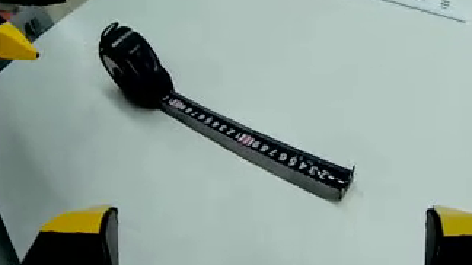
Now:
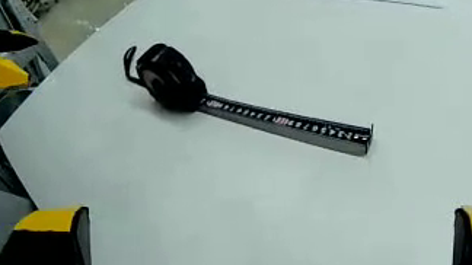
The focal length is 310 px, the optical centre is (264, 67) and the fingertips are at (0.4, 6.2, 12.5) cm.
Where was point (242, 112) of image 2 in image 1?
[204, 120]
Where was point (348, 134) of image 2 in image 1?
[322, 172]
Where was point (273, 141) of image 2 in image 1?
[233, 160]
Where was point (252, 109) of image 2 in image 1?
[216, 118]
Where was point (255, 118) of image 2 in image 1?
[217, 130]
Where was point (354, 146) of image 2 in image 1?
[326, 189]
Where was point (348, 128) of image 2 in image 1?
[324, 165]
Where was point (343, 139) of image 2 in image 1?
[314, 177]
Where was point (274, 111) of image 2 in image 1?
[240, 125]
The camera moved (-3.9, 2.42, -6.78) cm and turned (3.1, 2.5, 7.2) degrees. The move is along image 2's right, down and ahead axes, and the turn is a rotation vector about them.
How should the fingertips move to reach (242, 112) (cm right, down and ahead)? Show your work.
Same point in image 1: (204, 120)
Lens distortion: small
With the camera's turn undone = (204, 120) rotated by (-3.1, -2.5, -7.2) degrees = (197, 146)
Shift in x = 197 - 242 = -45 px
Pixels from centre = 197 - 264 = -67 px
Depth = (focal length * move right - pixels from centre * move ahead) / shift = (310 * (-3.9) - (-67) * (-6.78)) / (-45) = (-1209 - 454.26) / (-45) = -1663.26 / (-45) = 37.0 cm
Right of the camera = (x - centre x) * depth / focal length = (242 - 264) * 37.0 / 310 = -2.6 cm
Down from the camera = (y - centre y) * depth / focal length = (112 - 67) * 37.0 / 310 = 5.4 cm
From the fingertips = (right, down, depth) - fingertips = (-2.6, 5.4, 37.0) - (0.4, 6.2, 12.5) = (-3.0, -0.8, 24.5) cm
Would the fingertips close on that exact spot? no
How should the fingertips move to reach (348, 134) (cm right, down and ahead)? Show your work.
Same point in image 1: (322, 172)
Lens distortion: small
With the camera's turn undone = (322, 172) rotated by (-3.1, -2.5, -7.2) degrees = (323, 183)
Shift in y = 183 - 134 = 49 px
Pixels from centre = 183 - 67 = 116 px
Depth = (focal length * move down - pixels from centre * move ahead) / shift = (310 * 2.42 - 116 * (-6.78)) / 49 = (750.2 - (-786.48)) / 49 = 1536.68 / 49 = 31.4 cm
Right of the camera ~ 9.0 cm
Down from the camera ~ 7.1 cm
From the fingertips = (right, down, depth) - fingertips = (9.0, 7.1, 31.4) - (0.4, 6.2, 12.5) = (8.6, 0.9, 18.9) cm
Would the fingertips close on that exact spot? no
